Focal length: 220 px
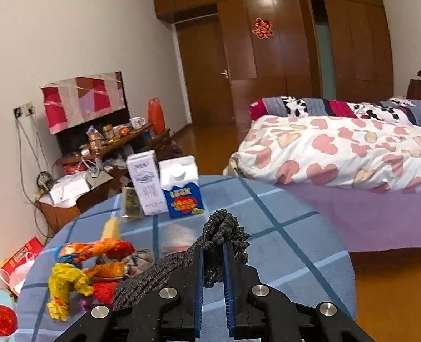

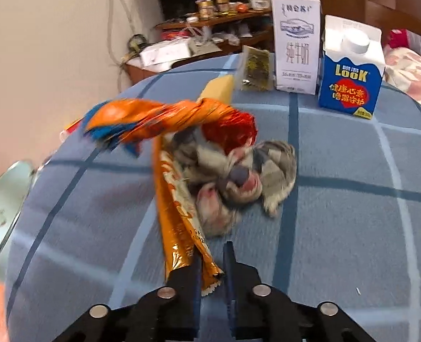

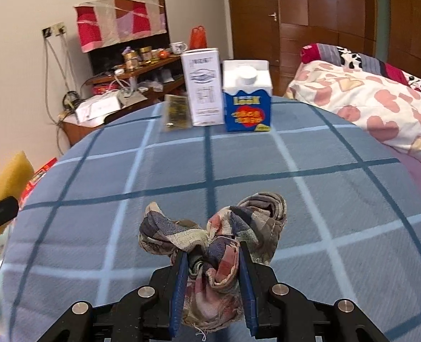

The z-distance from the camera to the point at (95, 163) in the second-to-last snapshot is 0.7 feet.
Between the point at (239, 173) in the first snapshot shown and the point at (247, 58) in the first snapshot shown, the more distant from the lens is the point at (247, 58) in the first snapshot shown.
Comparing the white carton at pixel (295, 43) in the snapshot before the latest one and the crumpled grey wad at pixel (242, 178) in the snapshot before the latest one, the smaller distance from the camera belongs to the crumpled grey wad.
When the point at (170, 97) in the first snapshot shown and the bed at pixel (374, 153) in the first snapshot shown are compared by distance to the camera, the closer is the bed at pixel (374, 153) in the first snapshot shown.
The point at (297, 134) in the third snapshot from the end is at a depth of 2.7 feet.
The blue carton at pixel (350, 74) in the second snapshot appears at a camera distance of 0.6 feet.
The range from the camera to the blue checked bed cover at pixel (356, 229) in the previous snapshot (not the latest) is 0.4 feet.
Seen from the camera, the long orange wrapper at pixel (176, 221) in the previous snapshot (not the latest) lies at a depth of 0.4 feet.
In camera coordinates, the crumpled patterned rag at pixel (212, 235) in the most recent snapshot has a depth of 0.4 feet.
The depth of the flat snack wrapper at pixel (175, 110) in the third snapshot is 1.3 feet.
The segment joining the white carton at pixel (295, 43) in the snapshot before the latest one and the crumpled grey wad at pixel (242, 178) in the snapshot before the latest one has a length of 0.6 feet.
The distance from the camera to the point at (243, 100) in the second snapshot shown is 0.9 feet.
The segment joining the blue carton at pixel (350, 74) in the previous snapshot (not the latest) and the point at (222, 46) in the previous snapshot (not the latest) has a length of 3.8 feet.
